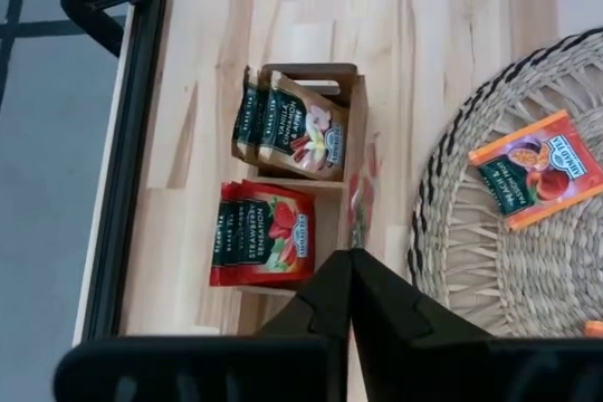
Between the orange tea sachet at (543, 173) and the dark label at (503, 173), which is tinier in actual size? The dark label
State which way the orange tea sachet must move sideways for it to be horizontally centred in the photo. Left
